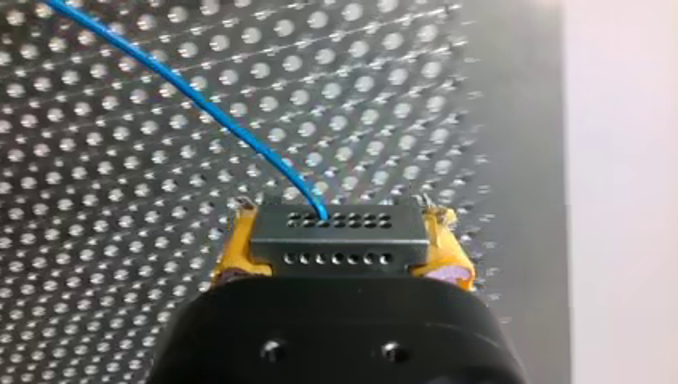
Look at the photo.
Operator: Roughly how far is the desk at <103, 264> from the spot at pixel <95, 220> in the actual scene? I need it in centimeters. Digits only.
Robot: 3.8
Operator: What distance separates the spot at pixel <595, 242> from the camera? I need it in centimeters. Digits only.
Robot: 36.2
Operator: From the viewpoint of this shot, is the desk at <103, 264> under 30 cm away?
Robot: No
